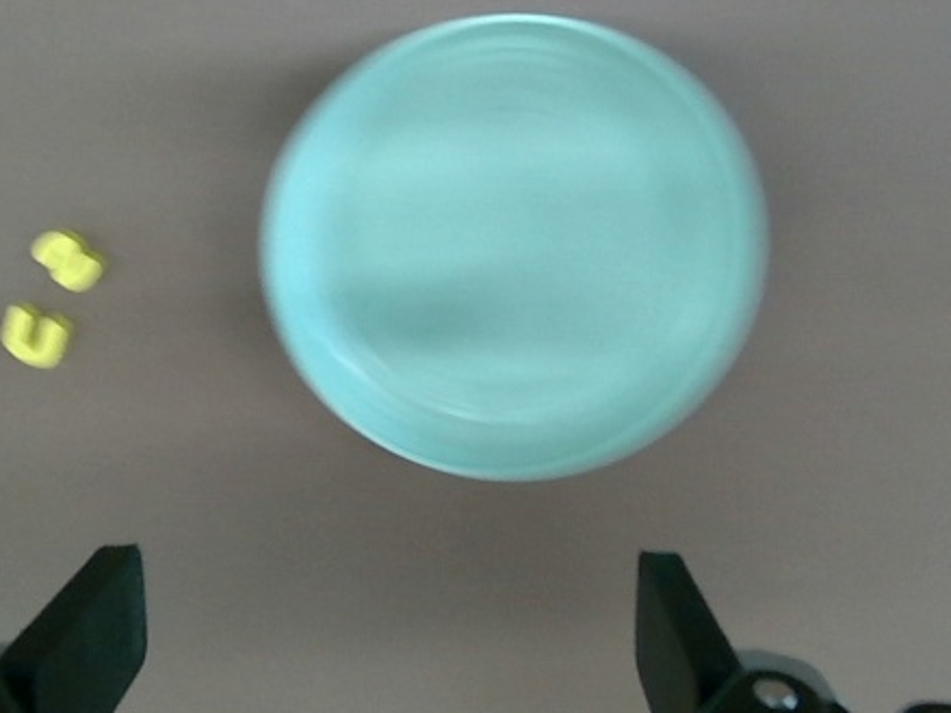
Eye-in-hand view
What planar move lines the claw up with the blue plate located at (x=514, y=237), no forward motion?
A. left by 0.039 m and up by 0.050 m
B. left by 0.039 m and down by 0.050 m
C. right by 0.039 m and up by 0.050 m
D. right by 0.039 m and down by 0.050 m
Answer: C
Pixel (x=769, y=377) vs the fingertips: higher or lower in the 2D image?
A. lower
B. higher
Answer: B
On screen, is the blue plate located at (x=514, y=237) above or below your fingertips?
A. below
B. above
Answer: B
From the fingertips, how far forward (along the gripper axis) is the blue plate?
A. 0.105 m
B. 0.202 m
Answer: B
